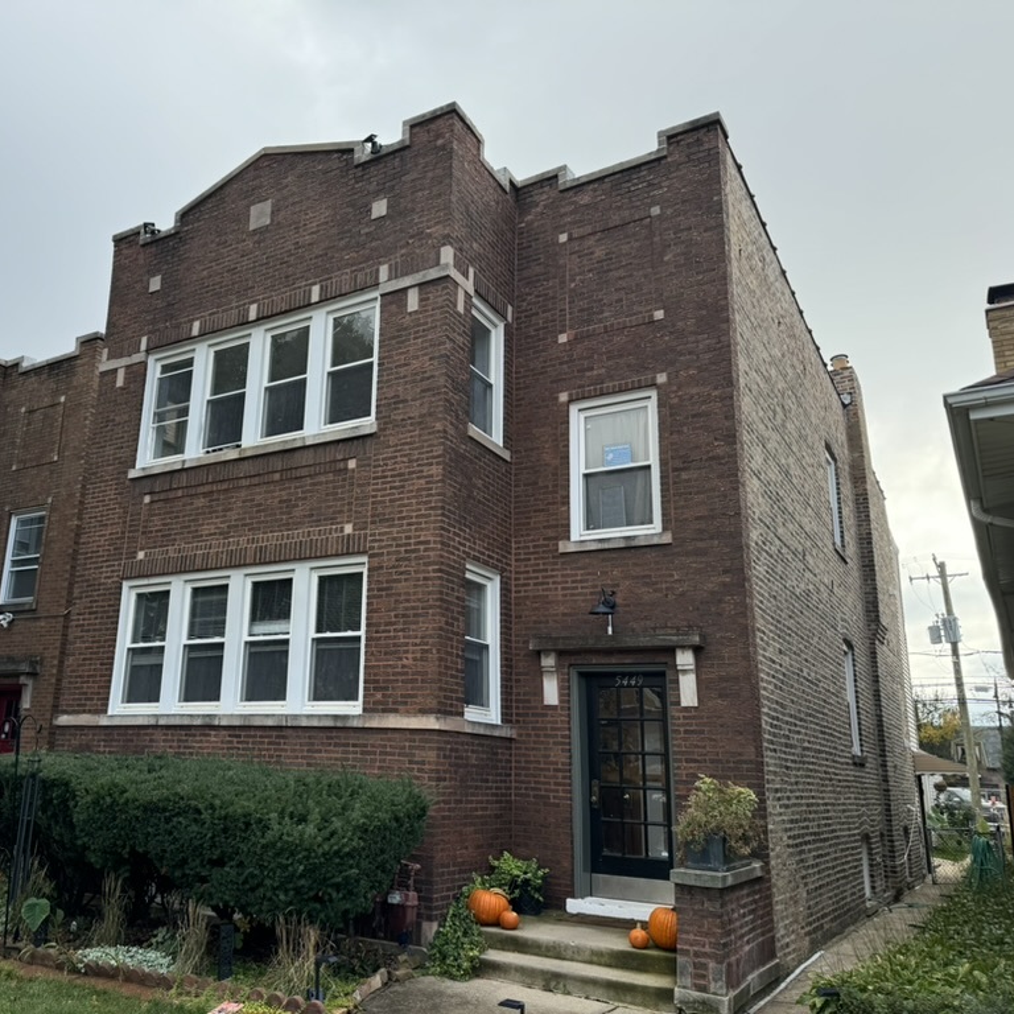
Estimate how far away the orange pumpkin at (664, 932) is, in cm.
801.6
